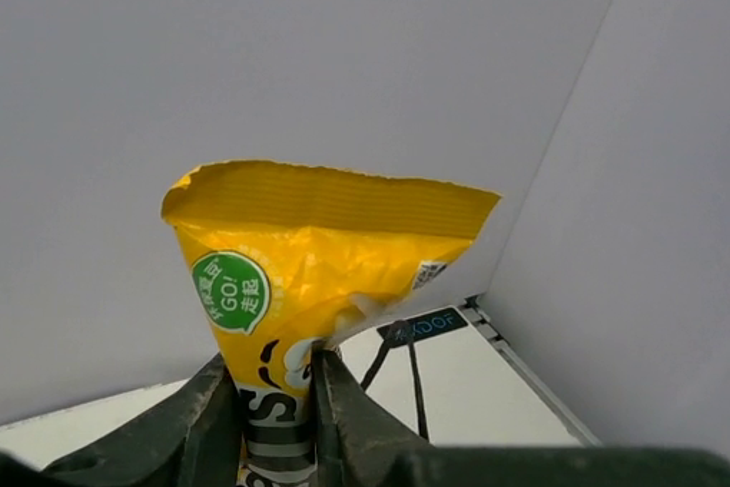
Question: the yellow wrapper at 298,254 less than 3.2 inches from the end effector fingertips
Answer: yes

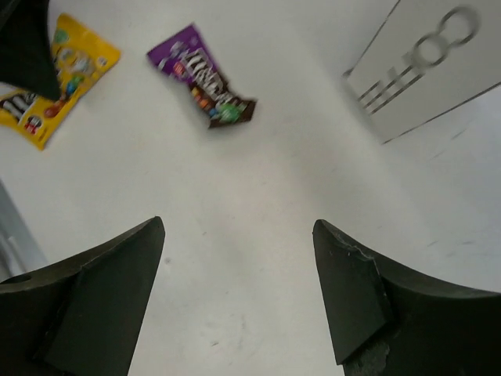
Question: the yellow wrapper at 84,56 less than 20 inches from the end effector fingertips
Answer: yes

